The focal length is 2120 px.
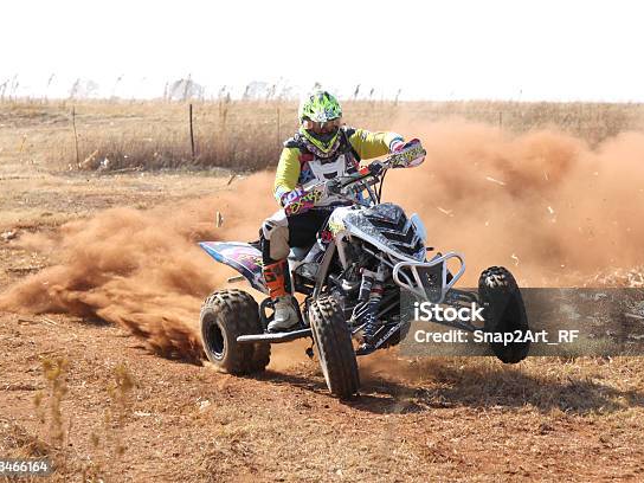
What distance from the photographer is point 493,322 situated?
15.1 metres

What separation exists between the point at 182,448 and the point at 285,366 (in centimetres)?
525

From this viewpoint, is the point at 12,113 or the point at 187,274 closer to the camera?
the point at 187,274

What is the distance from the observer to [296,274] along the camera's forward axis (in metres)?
17.0

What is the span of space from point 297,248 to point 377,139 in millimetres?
1284

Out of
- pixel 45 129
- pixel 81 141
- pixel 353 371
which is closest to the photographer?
pixel 353 371

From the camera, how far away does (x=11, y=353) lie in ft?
60.9

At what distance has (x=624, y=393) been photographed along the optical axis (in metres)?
14.8

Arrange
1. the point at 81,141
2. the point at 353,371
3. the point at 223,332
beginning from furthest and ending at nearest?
1. the point at 81,141
2. the point at 223,332
3. the point at 353,371

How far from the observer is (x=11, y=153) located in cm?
5518

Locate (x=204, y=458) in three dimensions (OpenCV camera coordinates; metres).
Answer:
(-0.68, 1.25, 12.18)

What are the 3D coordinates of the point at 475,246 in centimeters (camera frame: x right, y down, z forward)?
(186, 6, 2566)

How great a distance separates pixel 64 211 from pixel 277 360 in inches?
660

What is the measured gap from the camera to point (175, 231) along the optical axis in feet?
91.2

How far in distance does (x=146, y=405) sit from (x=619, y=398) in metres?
3.31

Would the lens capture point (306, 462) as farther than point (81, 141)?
No

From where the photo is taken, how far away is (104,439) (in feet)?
42.4

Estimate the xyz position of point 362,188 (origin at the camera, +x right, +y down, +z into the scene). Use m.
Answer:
(0.32, -0.42, 16.75)

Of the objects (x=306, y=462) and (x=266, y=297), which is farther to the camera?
(x=266, y=297)

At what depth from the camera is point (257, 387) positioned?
16285mm

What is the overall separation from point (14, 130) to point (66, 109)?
841 centimetres

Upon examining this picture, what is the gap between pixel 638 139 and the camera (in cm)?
3016

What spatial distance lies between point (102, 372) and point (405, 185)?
11.8 metres
